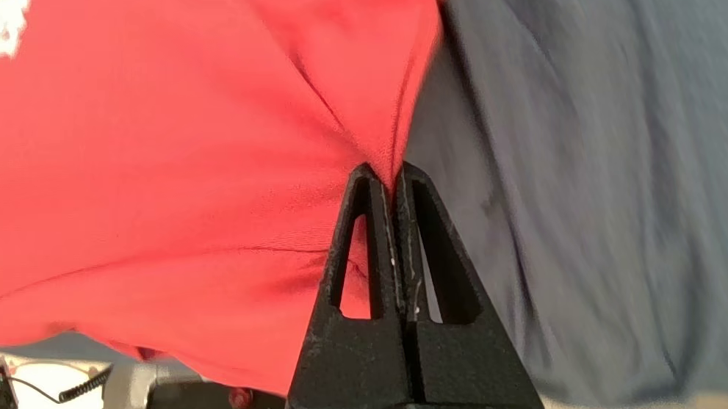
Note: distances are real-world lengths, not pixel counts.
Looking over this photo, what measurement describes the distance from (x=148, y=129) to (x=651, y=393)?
0.268 m

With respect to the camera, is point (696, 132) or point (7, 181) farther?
point (7, 181)

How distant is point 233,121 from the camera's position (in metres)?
0.190

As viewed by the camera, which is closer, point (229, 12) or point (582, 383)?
point (229, 12)

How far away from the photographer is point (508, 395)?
72 millimetres

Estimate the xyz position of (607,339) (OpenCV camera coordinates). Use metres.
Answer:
(0.108, 0.060, 0.213)

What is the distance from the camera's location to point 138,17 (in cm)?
20.4

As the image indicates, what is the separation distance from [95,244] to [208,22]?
0.367 ft

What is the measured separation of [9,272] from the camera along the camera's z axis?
22.4cm

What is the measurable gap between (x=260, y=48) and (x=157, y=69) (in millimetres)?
54

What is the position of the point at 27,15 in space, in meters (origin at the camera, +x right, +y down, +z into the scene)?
(-0.169, -0.095, 0.226)

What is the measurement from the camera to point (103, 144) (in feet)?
0.681

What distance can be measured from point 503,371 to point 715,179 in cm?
16.0

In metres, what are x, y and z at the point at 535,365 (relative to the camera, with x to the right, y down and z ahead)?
(0.081, 0.076, 0.227)

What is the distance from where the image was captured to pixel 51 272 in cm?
21.8

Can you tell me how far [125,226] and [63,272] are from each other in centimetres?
4.4

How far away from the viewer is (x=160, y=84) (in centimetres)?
20.0

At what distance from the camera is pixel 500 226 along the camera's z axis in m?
0.208

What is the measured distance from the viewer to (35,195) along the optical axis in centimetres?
21.9

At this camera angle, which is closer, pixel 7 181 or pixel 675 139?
pixel 675 139
